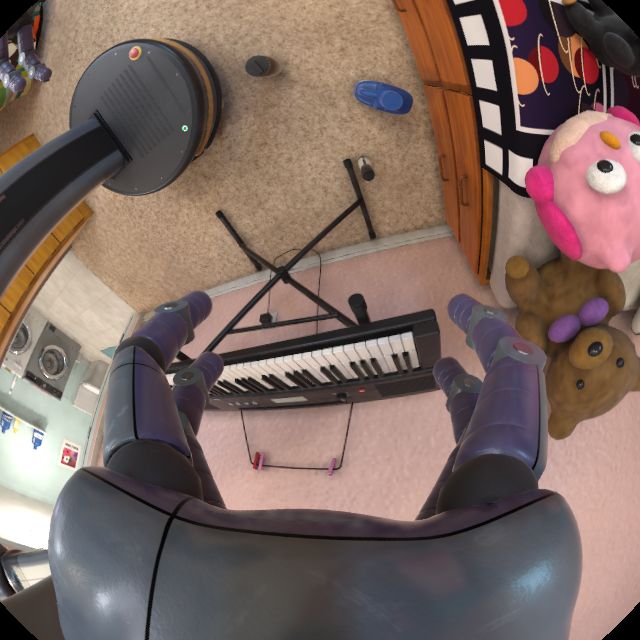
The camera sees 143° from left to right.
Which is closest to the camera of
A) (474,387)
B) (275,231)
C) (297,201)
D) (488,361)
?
(488,361)

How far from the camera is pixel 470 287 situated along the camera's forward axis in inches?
33.35

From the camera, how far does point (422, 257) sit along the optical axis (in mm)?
1020

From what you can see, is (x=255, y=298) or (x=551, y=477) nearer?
(x=551, y=477)

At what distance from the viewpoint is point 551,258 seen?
484 millimetres

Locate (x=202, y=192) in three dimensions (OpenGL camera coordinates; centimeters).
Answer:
(-53.1, 57.6, -98.0)

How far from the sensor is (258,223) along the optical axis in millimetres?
1129

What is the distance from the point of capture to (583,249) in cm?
24.2

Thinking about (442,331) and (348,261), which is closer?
(442,331)

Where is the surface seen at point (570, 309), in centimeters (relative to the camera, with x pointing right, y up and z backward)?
(58.5, 2.5, -39.6)

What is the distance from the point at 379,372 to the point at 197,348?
103.6 cm

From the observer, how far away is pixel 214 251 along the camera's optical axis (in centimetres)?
126.8

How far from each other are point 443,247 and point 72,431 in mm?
4850

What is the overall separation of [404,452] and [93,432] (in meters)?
1.913

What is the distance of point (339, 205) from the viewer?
1041 millimetres

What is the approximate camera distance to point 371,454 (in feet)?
2.187

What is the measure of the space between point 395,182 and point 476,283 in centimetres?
52.1

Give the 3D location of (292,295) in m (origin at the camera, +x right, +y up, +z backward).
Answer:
(-0.128, 0.114, -1.184)

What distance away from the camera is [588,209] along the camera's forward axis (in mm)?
194

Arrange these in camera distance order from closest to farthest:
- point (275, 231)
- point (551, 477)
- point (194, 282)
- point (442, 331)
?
1. point (551, 477)
2. point (442, 331)
3. point (275, 231)
4. point (194, 282)

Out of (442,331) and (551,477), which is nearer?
(551,477)

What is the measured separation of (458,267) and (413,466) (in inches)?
29.78

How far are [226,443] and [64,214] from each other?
941 millimetres
